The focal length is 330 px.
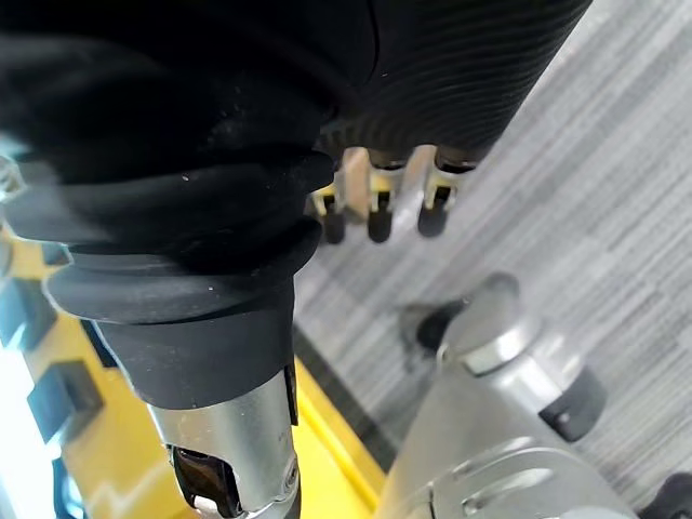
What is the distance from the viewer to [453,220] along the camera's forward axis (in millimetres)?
601

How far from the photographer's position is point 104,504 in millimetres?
587

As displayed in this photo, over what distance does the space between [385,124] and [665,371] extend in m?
0.665

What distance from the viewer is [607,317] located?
52.1cm

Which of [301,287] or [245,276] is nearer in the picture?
[245,276]

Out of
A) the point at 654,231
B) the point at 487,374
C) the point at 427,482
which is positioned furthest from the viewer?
the point at 654,231

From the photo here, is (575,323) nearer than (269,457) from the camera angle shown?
No

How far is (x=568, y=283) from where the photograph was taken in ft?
1.764

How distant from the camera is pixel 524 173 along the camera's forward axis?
56.7 cm

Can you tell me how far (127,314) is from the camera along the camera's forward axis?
53 mm

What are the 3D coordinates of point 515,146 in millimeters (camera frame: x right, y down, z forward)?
(312, -223, 578)

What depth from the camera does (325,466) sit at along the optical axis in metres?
0.454

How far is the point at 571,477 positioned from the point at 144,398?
0.545 ft

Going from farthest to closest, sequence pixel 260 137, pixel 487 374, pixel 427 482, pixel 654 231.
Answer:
pixel 654 231 → pixel 487 374 → pixel 427 482 → pixel 260 137

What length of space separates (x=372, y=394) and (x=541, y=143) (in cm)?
54.0

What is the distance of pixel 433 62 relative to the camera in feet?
0.246

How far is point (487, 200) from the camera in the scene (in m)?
0.583

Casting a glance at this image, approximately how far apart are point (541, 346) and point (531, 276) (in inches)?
14.23

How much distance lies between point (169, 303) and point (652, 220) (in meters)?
0.702

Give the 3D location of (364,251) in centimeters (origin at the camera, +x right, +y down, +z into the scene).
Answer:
(5.5, -4.4, 65.2)

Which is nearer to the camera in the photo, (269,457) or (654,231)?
(269,457)

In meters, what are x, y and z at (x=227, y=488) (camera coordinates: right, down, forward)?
(-0.023, 0.045, 0.069)

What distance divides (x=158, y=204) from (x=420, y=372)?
61.2cm
